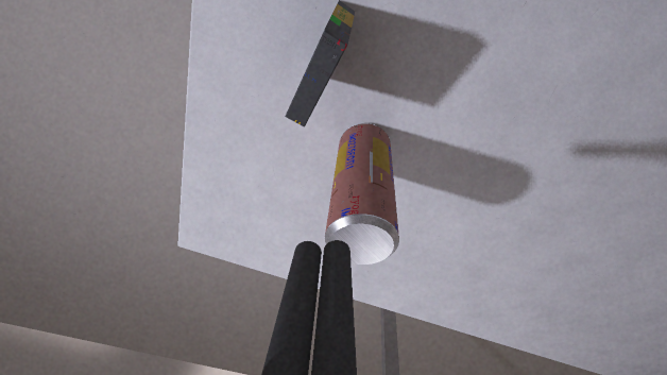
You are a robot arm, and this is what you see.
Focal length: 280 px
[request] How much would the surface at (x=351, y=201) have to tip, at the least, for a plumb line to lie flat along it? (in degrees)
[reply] 0°.
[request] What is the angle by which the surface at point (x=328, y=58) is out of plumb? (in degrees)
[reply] 90°.
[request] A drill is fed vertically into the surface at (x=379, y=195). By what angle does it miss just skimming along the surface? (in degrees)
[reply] 0°.
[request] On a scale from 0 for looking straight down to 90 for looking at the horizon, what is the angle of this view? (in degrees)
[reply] 40°.
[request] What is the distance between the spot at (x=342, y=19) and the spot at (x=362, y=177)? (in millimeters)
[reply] 102 mm.
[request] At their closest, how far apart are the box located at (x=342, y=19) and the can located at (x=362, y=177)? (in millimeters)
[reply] 52 mm.
